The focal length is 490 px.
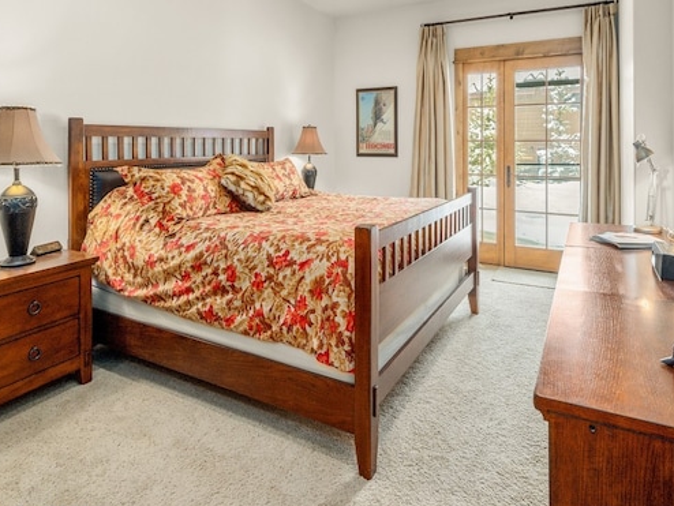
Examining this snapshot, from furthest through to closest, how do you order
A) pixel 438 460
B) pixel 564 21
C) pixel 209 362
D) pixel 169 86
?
pixel 564 21
pixel 169 86
pixel 209 362
pixel 438 460

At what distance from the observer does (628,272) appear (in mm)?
1704

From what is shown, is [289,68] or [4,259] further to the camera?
[289,68]

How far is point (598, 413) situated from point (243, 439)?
66.7 inches

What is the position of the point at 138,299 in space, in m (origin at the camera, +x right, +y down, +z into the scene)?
(-1.04, 0.24, 2.67)

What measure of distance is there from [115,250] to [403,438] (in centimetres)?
183

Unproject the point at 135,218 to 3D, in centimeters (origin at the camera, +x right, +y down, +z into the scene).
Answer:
(-110, -19, 277)

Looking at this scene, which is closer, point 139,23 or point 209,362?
point 209,362

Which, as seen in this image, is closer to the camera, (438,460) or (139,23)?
(438,460)

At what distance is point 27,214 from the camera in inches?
99.2

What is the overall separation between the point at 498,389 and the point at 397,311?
800 millimetres

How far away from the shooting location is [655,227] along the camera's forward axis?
2477 millimetres

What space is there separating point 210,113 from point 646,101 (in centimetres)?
312

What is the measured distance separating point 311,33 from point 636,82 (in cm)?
342

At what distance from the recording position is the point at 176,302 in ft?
8.13

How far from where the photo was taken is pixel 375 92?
534 centimetres

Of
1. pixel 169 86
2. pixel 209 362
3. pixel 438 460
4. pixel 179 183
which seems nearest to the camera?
pixel 438 460

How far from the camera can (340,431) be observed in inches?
86.9

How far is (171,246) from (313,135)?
103 inches

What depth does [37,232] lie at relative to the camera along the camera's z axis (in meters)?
2.98

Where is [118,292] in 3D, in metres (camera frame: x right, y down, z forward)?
(-1.19, 0.21, 2.79)

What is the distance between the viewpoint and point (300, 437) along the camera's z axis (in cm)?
219

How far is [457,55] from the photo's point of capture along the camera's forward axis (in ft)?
15.9
